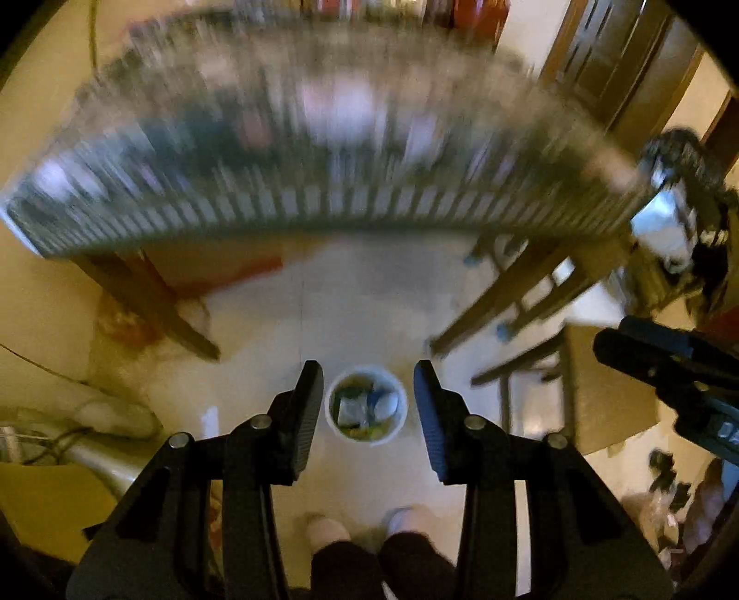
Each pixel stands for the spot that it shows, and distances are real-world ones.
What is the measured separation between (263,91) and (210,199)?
0.312ft

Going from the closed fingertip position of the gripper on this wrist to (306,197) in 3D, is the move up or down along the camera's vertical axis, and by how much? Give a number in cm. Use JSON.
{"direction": "up", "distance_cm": 10.8}

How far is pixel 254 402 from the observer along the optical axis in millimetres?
701

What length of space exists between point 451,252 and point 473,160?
87.3 cm

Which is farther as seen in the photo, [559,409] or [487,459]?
[559,409]

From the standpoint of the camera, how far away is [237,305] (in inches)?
32.09

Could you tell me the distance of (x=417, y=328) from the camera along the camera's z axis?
86.6 cm

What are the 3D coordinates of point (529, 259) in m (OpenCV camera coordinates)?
(0.245, -0.058, 0.384)

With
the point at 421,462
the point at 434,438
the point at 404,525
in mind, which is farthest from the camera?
the point at 421,462

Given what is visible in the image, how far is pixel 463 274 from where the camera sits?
38.55 inches

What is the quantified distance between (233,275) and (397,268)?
1.761ft

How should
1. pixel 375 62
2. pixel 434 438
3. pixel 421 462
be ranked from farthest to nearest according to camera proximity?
pixel 421 462 > pixel 375 62 > pixel 434 438

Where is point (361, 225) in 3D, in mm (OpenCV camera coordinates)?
(-6, -60, 230)

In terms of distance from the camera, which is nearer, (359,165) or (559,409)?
(359,165)

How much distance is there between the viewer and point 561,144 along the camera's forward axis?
6.15 inches

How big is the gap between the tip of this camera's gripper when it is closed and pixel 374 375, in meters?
0.54

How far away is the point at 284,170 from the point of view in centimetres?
17.2

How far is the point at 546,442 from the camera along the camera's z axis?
6.5 cm

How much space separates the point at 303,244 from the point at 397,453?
2.381 feet

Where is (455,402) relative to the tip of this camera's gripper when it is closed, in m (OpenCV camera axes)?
(0.030, 0.002, -0.040)

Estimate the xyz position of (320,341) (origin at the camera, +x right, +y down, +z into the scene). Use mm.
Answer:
(-140, 128, 806)

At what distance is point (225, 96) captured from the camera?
0.389 ft

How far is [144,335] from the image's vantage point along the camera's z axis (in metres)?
0.66

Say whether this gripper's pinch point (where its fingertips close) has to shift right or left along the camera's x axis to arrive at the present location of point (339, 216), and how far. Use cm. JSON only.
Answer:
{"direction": "left", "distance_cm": 2.4}

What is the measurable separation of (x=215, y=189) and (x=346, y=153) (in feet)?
0.33

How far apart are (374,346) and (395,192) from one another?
662mm

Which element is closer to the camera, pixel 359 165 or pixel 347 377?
pixel 359 165
